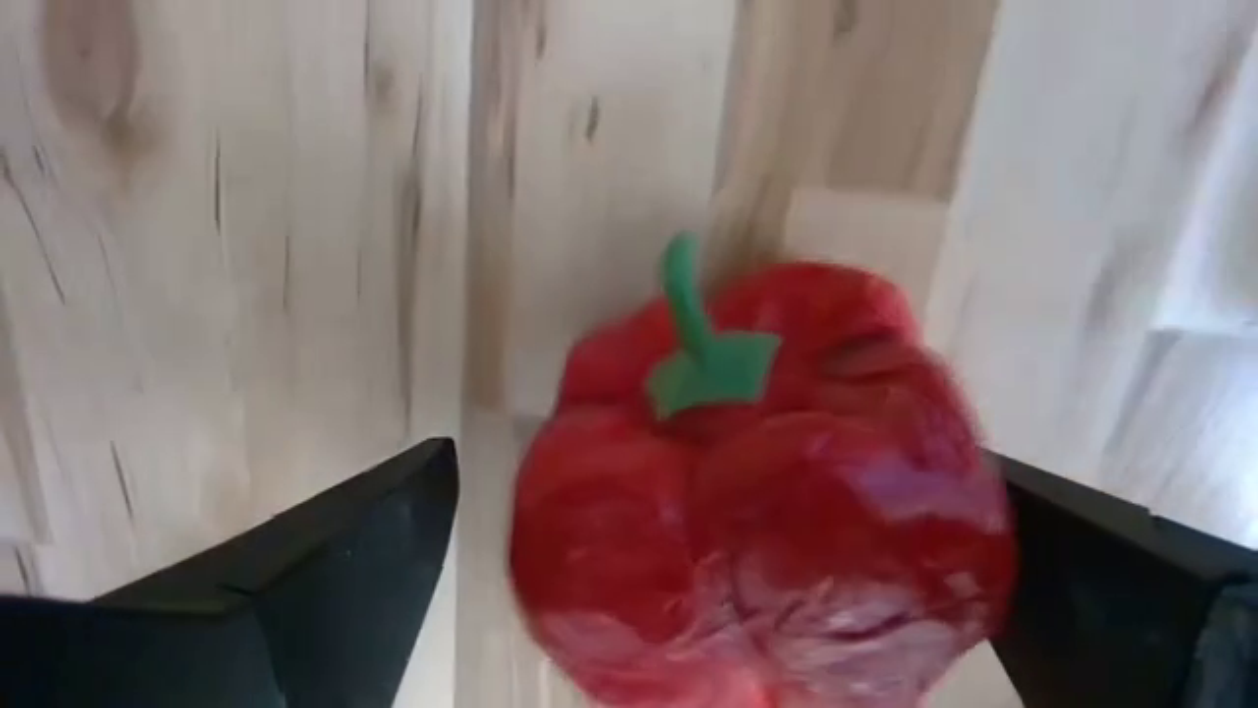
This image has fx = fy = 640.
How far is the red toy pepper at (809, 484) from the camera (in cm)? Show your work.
Physical size ≈ 6.0 cm
Edges: (515, 484), (1001, 484)
Size in the image = 1001 - 515 = 486 px
Depth = focal length * physical size / size in the image = 640 * 6.0 / 486 = 7.9 cm
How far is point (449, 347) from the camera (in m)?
0.126
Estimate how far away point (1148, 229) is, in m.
0.119
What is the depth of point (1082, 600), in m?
0.074
